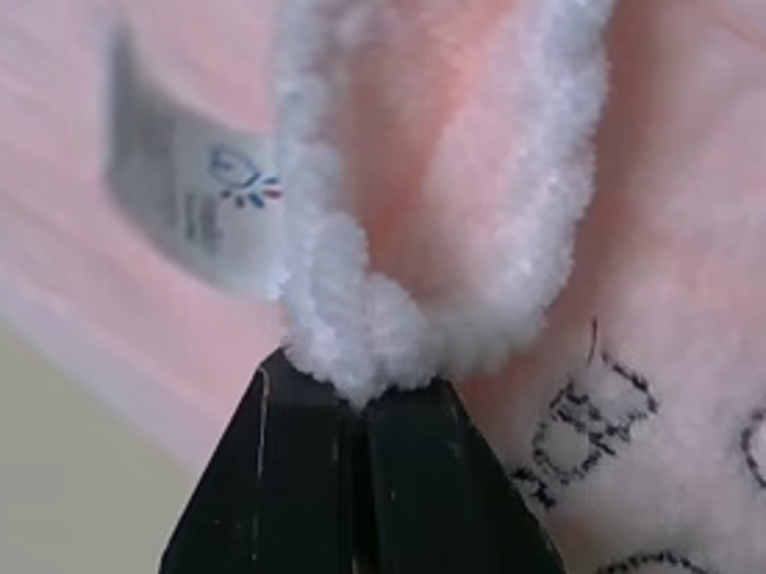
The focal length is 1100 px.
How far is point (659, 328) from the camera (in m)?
0.139
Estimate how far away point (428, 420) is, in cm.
10.5
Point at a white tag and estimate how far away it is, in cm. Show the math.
Position in the image: (195, 187)
Edge pixels: (142, 228), (224, 127)
Span in pixels = sqrt((224 - 142)^2 + (228 - 127)^2) = 130 px
Actual span ≈ 2.8 cm
Depth = focal length * actual span / span in pixels = 1100 * 2.8 / 130 = 23.7 cm
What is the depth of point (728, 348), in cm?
13.6
